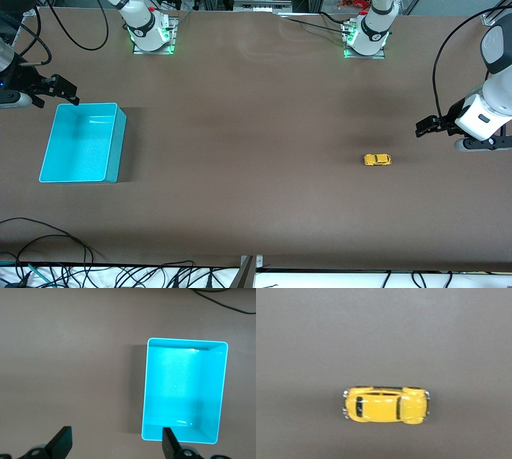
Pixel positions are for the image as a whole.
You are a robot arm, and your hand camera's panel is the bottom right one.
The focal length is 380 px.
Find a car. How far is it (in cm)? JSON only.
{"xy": [385, 403], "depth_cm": 45.3}
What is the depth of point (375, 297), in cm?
48.4
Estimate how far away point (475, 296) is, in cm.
48.3
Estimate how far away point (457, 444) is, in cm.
51.6
